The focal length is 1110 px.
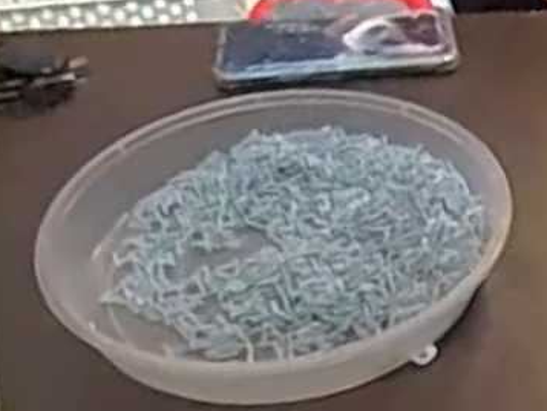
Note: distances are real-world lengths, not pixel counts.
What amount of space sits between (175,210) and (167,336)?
10.1 cm

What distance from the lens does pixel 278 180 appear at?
636 millimetres

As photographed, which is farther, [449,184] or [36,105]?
[36,105]

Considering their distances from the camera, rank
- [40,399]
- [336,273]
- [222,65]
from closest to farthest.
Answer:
[40,399] < [336,273] < [222,65]

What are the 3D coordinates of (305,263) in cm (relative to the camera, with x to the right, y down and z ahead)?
(1.7, 2.9, 57.2)

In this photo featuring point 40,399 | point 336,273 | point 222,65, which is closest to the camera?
point 40,399

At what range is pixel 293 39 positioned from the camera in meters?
0.76

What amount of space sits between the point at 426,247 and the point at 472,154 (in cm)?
7.2

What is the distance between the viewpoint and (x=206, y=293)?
0.58 m

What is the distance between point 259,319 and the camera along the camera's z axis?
55.2cm

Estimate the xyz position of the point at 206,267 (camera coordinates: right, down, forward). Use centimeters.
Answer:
(-3.5, 3.2, 59.4)

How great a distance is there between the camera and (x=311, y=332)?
54.1cm

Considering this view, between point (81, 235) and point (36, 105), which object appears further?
point (36, 105)

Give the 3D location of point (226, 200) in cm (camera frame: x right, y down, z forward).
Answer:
(-2.6, -0.3, 63.1)

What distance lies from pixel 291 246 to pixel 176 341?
0.08m

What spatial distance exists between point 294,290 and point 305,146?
0.386 ft

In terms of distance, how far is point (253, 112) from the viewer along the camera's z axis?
667 millimetres

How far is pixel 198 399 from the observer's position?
508 mm

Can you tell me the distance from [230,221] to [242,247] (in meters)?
0.02

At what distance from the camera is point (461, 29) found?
756mm

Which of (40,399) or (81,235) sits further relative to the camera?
(81,235)

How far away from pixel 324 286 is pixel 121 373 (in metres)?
0.11

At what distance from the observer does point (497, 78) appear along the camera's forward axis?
28.21 inches
